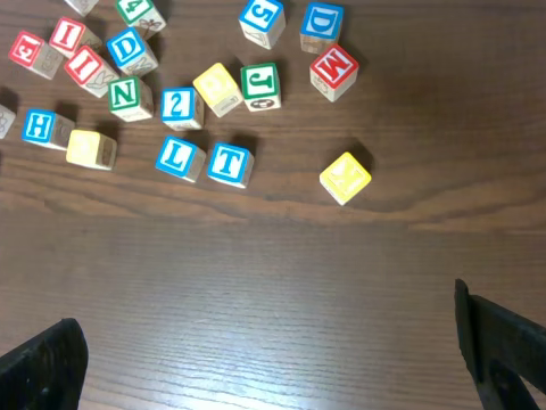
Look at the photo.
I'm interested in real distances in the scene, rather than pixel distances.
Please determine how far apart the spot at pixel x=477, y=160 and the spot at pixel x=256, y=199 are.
Just about 18.9 cm.

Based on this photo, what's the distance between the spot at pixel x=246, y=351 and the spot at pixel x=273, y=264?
It's about 7.9 cm.

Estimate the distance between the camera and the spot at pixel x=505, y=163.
It's 30.9 cm away.

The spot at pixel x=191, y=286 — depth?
Somewhere near 33.2 cm.

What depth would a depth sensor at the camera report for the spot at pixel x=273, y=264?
32.5 cm from the camera.

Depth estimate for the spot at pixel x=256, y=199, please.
Maybe 33.2 cm.

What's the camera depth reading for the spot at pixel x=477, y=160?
The camera is 31.2 cm from the spot at pixel x=477, y=160.

